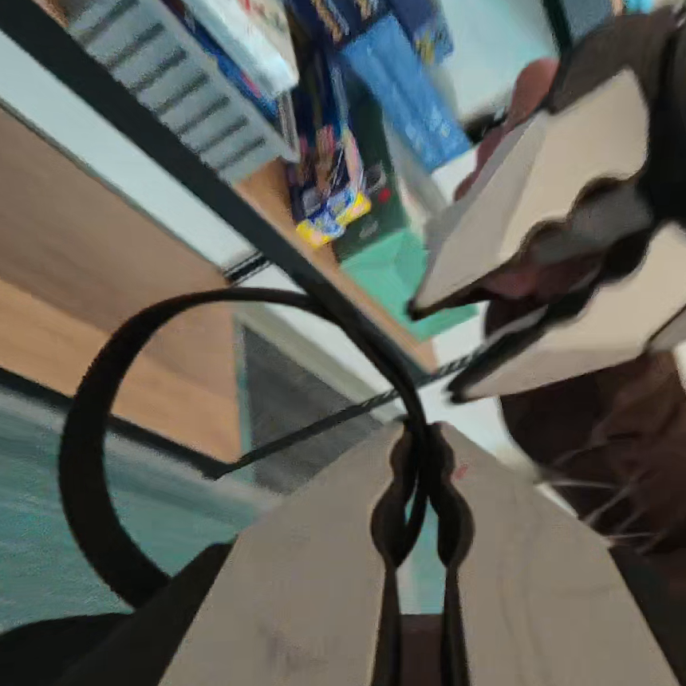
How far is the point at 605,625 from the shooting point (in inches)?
2.85

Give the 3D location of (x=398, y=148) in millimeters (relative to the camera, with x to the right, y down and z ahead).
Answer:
(114, -341, 1288)

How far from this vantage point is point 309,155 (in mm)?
1118

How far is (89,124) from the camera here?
1.598 metres

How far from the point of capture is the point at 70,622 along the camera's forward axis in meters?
0.472

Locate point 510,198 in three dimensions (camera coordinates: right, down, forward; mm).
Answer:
(43, -34, 167)

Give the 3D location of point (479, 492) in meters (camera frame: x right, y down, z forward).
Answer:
(0.023, 0.025, 0.102)

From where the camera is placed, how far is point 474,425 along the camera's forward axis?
2.811m

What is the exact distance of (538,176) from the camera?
0.563 ft

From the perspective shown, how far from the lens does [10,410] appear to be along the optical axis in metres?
1.299

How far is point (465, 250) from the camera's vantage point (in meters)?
0.162

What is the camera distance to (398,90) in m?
1.329
